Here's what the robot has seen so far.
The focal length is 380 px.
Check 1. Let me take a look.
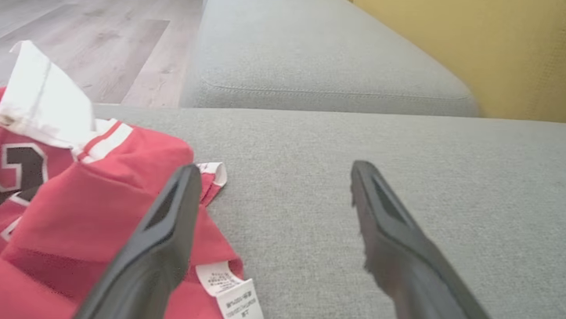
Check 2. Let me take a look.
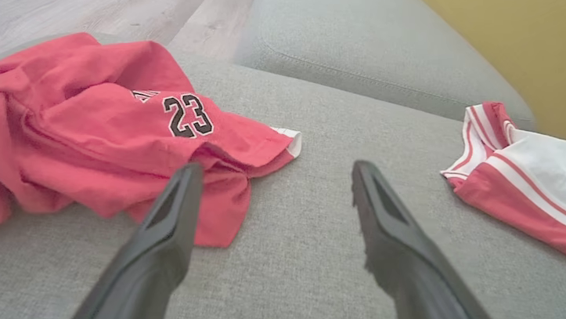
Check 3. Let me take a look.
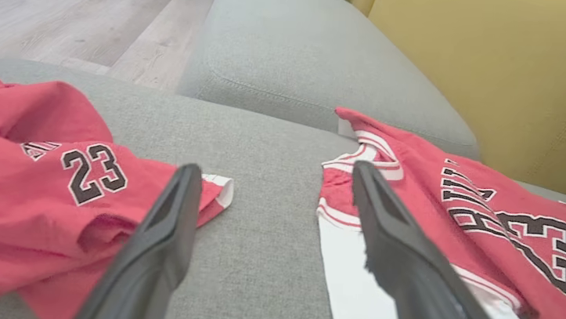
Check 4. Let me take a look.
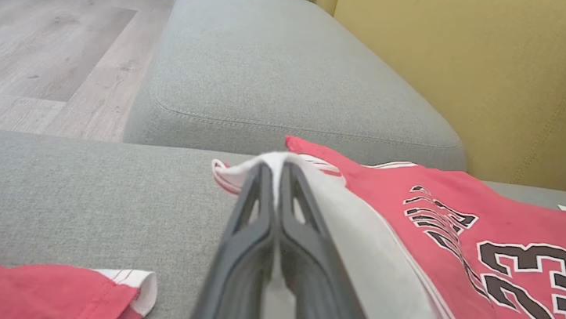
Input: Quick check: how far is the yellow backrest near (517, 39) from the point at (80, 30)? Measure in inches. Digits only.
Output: 66.7
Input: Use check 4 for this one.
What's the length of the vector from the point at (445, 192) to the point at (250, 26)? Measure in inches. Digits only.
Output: 25.3
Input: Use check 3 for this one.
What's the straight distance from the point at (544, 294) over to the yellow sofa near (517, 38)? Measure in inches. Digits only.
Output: 25.5
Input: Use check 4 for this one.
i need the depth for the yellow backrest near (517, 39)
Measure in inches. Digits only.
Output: 25.0
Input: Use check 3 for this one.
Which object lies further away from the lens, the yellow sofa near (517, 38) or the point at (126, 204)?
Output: yellow sofa near (517, 38)
